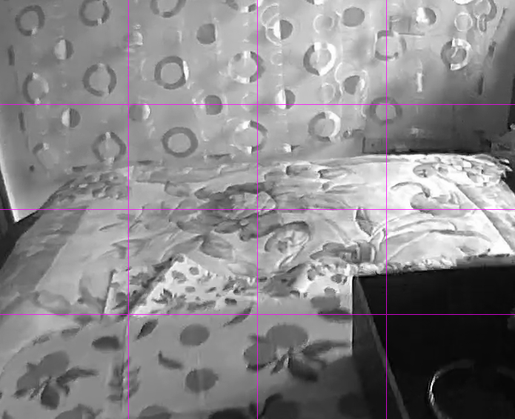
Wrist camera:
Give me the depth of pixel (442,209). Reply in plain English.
1.1 m or so.
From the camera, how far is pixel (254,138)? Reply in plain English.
Estimated at 2.1 m.
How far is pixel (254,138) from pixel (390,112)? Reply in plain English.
I get 0.6 m.
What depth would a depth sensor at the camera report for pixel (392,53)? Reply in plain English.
Close to 2.0 m.
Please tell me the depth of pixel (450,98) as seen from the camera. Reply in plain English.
About 2.0 m.
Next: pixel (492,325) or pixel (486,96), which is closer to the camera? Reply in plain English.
Pixel (492,325) is the nearer one.
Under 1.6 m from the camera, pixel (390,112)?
no
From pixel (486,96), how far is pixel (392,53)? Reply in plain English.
0.5 m
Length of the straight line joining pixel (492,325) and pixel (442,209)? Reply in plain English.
Just about 0.9 m.
